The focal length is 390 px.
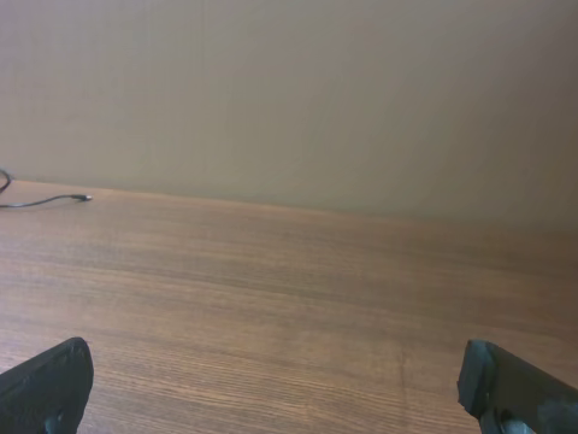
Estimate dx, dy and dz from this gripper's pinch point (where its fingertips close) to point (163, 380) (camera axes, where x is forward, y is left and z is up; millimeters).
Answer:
(220, 100, -98)

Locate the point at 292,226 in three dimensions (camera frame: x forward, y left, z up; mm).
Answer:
(578, -4, -13)

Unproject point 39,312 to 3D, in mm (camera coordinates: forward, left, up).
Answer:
(379, 247, -95)

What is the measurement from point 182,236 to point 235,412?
291 mm

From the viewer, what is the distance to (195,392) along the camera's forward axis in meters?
0.306

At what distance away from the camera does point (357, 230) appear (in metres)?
0.576

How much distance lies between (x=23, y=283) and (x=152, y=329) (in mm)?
172

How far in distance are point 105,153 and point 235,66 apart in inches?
10.82

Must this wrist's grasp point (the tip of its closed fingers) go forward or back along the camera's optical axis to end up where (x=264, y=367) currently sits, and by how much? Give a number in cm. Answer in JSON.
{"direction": "forward", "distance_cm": 23.8}

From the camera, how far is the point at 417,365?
344 mm

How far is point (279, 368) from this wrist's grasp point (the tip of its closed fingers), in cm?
25.6

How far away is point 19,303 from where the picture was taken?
391 millimetres

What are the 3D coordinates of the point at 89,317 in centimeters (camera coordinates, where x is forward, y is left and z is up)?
(37.6, 19.5, -9.8)

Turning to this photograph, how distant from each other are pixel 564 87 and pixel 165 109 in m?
0.573

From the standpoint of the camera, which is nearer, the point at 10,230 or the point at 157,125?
the point at 10,230

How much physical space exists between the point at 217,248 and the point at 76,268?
0.167m

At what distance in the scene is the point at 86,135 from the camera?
0.651m

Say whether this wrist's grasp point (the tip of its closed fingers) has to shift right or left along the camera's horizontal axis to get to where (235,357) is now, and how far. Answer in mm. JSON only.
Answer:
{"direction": "left", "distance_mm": 45}

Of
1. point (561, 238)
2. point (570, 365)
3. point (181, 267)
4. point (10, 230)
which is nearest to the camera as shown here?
point (570, 365)

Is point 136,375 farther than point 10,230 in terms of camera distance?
No

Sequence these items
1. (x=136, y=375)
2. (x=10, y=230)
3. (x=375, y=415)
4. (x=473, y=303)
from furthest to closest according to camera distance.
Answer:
(x=10, y=230), (x=473, y=303), (x=136, y=375), (x=375, y=415)

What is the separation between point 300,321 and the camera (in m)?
0.389

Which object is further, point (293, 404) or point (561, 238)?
point (561, 238)

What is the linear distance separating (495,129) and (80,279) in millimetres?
581

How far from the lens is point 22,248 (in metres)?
0.484

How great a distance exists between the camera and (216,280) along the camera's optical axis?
446mm

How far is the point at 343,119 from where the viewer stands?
23.06 inches
